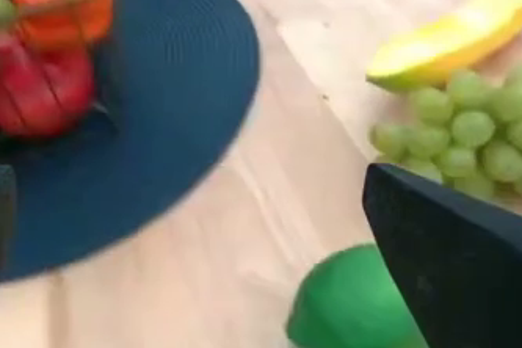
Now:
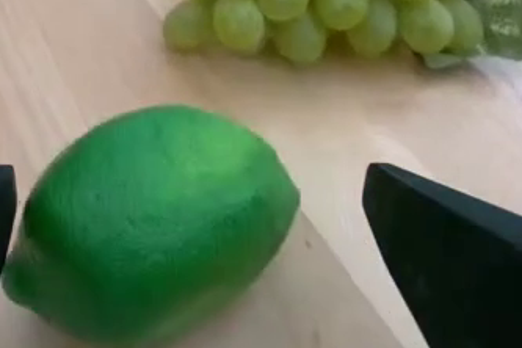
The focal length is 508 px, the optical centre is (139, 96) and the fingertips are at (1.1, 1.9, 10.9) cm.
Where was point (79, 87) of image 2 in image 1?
[314, 214]
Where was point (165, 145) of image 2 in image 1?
[376, 274]
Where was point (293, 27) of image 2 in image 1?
[466, 180]
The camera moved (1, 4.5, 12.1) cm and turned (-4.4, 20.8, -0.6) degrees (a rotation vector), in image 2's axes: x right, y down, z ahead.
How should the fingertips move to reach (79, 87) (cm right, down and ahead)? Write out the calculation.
In image 1: (314, 214)
Lens distortion: small
With the camera's turn undone = (314, 214) rotated by (4.4, -20.8, 0.6) degrees = (121, 169)
Parallax in y = 169 − 87 = 82 px
Pixels from centre = 169 − 96 = 73 px
Depth = (focal length × move down − pixels from centre × move ahead) / parallax = (508 × 4.5 − 73 × 12.1) / 82 = (2286 − 883.3) / 82 = 1402.7 / 82 = 17.1 cm
Right of the camera = (x − centre x) × depth / focal length = (79 − 139) × 17.1 / 508 = -2.0 cm
Down from the camera = (y − centre y) × depth / focal length = (87 − 96) × 17.1 / 508 = -0.3 cm
From the fingertips = (right, down, depth) − fingertips = (-2.0, -0.3, 17.1) − (1.1, 1.9, 10.9) = (-3.1, -2.2, 6.2) cm
If I closed now, would that point be between the fingertips? no
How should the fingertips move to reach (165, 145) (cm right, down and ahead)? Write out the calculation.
In image 1: (376, 274)
Lens distortion: small
With the camera's turn undone = (376, 274) rotated by (4.4, -20.8, 0.6) degrees = (172, 218)
Parallax in y = 218 − 145 = 73 px
Pixels from centre = 218 − 96 = 122 px
Depth = (focal length × move down − pixels from centre × move ahead) / parallax = (508 × 4.5 − 122 × 12.1) / 73 = (2286 − 1476.2) / 73 = 809.8 / 73 = 11.1 cm
Right of the camera = (x − centre x) × depth / focal length = (165 − 139) × 11.1 / 508 = 0.6 cm
Down from the camera = (y − centre y) × depth / focal length = (145 − 96) × 11.1 / 508 = 1.1 cm
From the fingertips = (right, down, depth) − fingertips = (0.6, 1.1, 11.1) − (1.1, 1.9, 10.9) = (-0.5, -0.8, 0.2) cm
If I closed now, would that point be between the fingertips? yes
